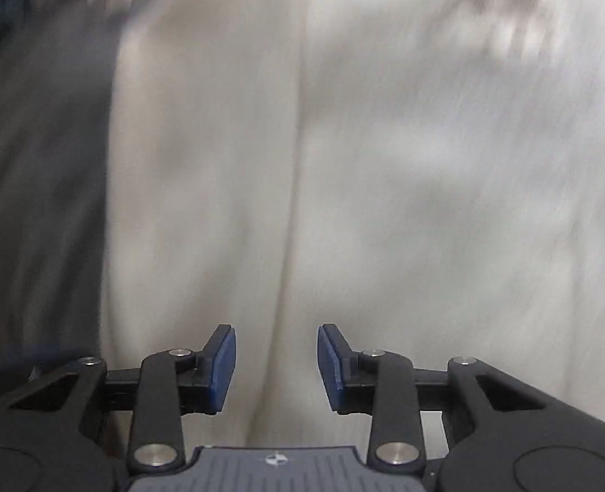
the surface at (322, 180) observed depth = 24 cm
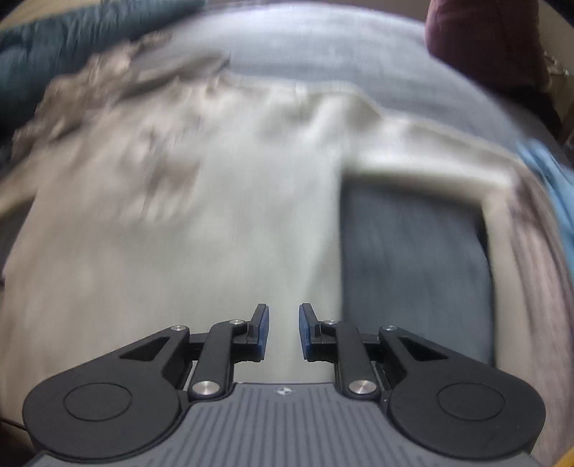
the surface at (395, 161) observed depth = 30 cm
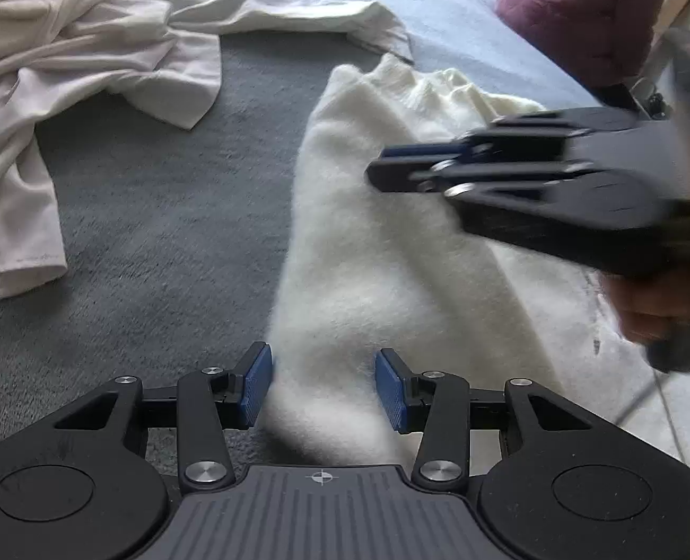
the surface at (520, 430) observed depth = 7 cm
